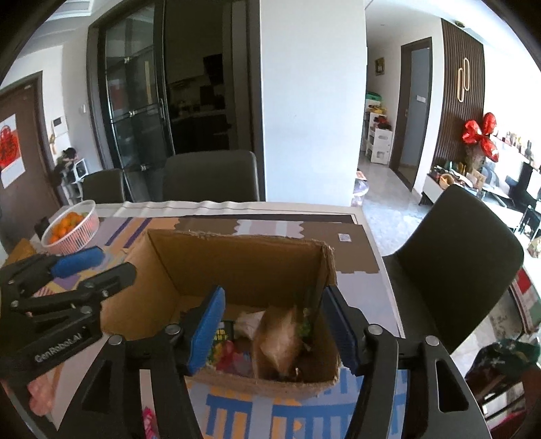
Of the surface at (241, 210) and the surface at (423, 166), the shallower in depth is the surface at (241, 210).
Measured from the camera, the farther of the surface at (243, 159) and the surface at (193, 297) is the surface at (243, 159).
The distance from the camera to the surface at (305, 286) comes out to 26cm.
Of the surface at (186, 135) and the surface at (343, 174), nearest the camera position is the surface at (343, 174).
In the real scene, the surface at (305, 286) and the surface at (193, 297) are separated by 19cm, point to point.
